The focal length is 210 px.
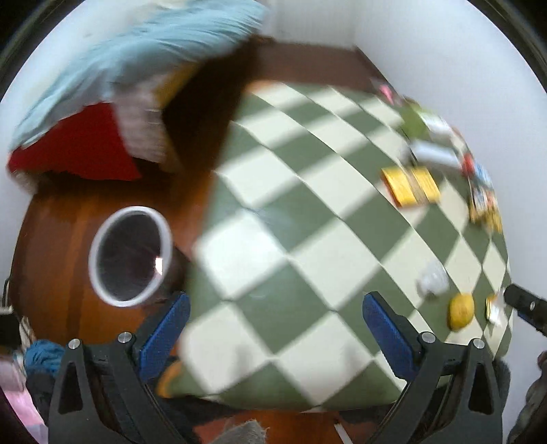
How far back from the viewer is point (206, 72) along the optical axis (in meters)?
1.188

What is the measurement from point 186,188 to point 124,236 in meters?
0.355

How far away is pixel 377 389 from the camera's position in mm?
156

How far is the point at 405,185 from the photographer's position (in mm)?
245

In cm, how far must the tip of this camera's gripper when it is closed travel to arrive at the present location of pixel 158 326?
7.7

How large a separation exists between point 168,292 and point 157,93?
0.556 meters

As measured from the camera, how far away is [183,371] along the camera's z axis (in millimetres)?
167

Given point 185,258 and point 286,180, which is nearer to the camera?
point 286,180

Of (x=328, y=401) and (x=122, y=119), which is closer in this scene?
(x=328, y=401)

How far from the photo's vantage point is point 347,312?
0.634 ft

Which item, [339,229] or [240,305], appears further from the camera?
[339,229]

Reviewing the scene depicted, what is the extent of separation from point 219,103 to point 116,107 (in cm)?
69.1

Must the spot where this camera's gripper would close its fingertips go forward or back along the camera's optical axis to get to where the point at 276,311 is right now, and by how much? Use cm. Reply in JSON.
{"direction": "forward", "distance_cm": 6.4}

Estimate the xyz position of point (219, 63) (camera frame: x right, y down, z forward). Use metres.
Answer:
(-0.464, -1.389, 1.267)

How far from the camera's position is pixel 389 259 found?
0.216m

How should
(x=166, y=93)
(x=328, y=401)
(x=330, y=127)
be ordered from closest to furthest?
(x=328, y=401) → (x=330, y=127) → (x=166, y=93)

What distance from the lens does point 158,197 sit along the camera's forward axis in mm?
732

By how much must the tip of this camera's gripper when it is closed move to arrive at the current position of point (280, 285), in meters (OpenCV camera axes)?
(0.005, 0.018, 0.075)

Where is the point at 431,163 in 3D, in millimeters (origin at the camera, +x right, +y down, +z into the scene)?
(244, -107, 249)

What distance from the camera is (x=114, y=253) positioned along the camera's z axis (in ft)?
1.422

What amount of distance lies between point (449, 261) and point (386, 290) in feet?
0.391

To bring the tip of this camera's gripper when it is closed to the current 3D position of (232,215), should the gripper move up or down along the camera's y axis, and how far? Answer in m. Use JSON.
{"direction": "up", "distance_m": 0.053}

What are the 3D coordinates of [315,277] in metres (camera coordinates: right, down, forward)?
(0.041, 0.046, 0.208)

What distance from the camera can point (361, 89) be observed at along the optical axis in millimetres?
1144

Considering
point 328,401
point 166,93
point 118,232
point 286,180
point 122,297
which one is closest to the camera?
point 328,401

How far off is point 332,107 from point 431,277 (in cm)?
32.8

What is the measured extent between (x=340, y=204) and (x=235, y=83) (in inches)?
51.18
